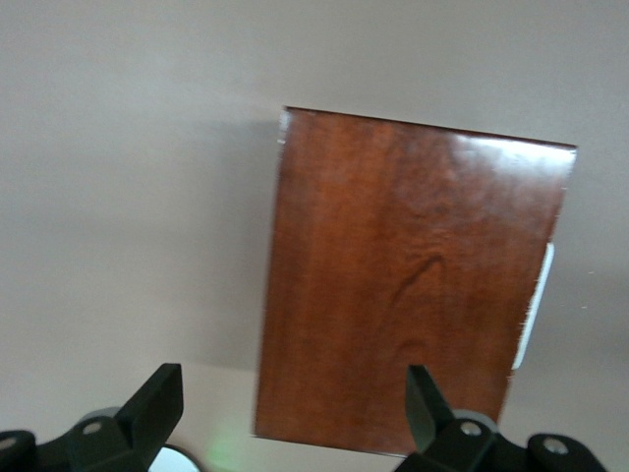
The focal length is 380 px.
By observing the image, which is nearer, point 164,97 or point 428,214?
point 428,214

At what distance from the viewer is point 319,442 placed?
0.41 metres

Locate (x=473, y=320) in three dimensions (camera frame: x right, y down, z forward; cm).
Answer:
(15.1, 7.8, 36.9)

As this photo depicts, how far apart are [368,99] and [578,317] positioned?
1.510ft

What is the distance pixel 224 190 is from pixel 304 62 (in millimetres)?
211

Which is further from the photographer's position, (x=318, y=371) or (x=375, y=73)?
(x=375, y=73)

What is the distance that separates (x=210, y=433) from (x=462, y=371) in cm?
48.6

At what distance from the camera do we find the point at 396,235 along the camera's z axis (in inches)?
13.85

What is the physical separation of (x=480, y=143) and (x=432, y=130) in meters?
0.04

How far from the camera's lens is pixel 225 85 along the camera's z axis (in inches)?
20.73

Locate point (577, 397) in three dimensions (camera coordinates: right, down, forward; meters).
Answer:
(0.424, 0.257, 0.617)

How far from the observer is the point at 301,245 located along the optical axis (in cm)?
35.9

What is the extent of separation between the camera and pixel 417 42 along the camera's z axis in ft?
1.65

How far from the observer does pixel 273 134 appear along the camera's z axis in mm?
540

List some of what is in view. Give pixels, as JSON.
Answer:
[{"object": "handle", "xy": [536, 306]}]

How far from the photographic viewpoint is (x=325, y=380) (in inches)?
15.43

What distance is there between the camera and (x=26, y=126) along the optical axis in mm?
553

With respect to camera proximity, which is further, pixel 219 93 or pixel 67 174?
pixel 67 174
